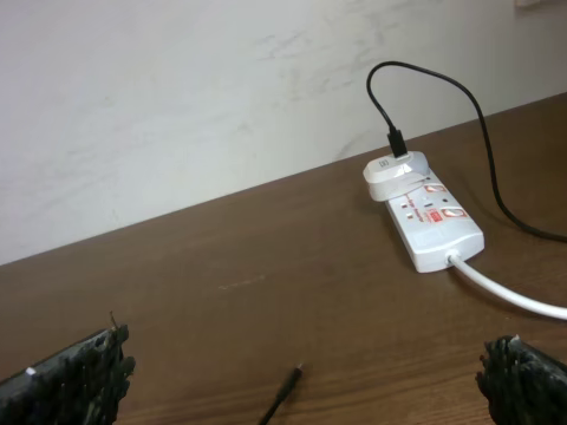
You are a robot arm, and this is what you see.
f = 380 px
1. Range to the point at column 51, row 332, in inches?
I'd estimate 19.0 in.
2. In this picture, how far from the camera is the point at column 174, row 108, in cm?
59.6 cm.
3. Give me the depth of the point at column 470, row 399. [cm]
Roughly 23.7 cm.
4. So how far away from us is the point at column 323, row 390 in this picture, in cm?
28.3 cm or so.
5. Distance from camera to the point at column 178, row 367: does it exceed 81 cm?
no
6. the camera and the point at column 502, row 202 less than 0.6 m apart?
yes
